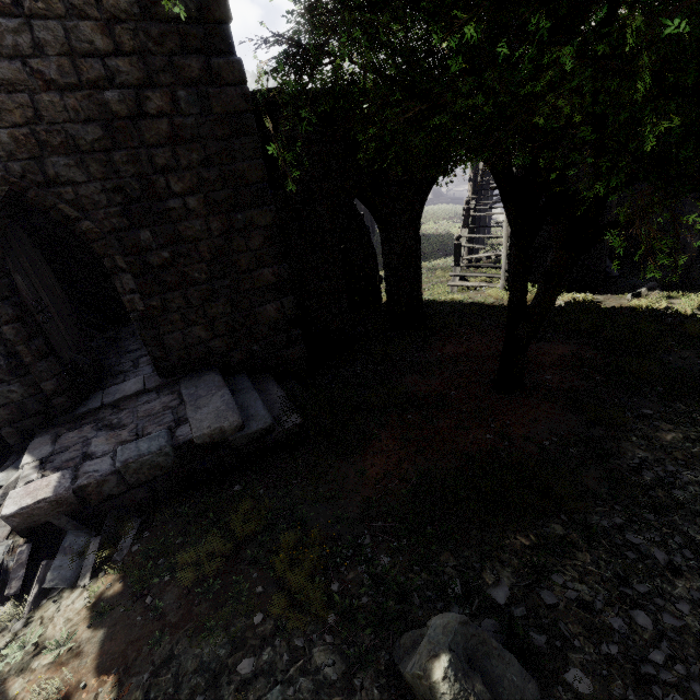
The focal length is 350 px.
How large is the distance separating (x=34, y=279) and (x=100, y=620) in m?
5.94

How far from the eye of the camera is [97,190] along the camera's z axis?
595 centimetres

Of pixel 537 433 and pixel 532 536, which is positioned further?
pixel 537 433

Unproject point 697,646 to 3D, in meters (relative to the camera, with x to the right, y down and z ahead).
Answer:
(3.24, 2.77, 3.27)

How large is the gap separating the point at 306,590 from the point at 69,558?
141 inches

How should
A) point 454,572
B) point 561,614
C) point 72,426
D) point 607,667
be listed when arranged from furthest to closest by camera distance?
1. point 72,426
2. point 454,572
3. point 561,614
4. point 607,667

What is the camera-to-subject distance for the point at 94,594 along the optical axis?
4617 mm

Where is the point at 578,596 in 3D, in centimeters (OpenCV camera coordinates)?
(245, 265, 376)

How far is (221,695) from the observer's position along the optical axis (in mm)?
3436

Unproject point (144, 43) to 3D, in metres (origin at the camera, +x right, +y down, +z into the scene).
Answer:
(-3.28, -4.90, 5.59)

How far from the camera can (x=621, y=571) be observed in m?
3.95

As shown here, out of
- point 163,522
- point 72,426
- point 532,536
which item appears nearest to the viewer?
point 532,536

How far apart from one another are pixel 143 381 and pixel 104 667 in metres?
5.09

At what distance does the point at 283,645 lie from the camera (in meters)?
3.74

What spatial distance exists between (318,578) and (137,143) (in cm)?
730

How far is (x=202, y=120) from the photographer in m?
6.31

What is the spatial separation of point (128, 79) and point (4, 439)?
7.21 meters

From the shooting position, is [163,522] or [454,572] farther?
[163,522]

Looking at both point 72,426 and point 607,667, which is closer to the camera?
point 607,667

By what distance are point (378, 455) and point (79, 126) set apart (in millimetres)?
7298

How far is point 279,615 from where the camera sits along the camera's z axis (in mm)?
3900

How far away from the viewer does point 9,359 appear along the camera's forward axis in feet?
19.9

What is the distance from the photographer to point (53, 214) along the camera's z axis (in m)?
5.89
